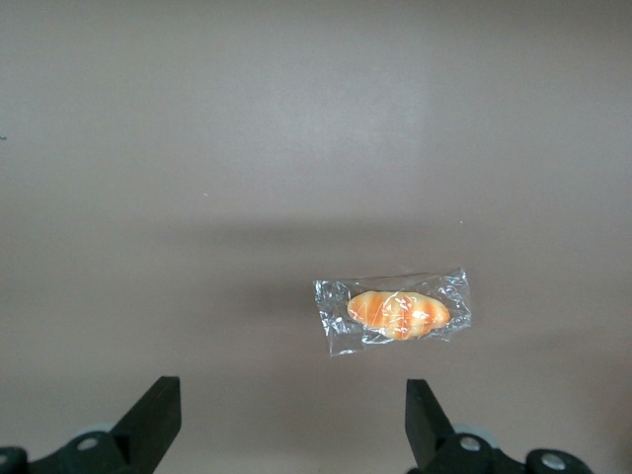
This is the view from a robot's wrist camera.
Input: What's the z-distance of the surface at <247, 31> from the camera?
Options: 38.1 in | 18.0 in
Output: 18.0 in
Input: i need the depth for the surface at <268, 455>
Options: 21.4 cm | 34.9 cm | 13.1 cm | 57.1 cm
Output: 57.1 cm
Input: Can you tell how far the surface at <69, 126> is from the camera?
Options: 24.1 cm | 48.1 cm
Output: 48.1 cm
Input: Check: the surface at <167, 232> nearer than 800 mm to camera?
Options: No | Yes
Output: Yes
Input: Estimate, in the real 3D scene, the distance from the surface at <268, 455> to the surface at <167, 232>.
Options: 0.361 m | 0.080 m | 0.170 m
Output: 0.361 m
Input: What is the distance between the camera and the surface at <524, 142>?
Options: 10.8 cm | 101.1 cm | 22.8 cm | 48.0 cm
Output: 48.0 cm
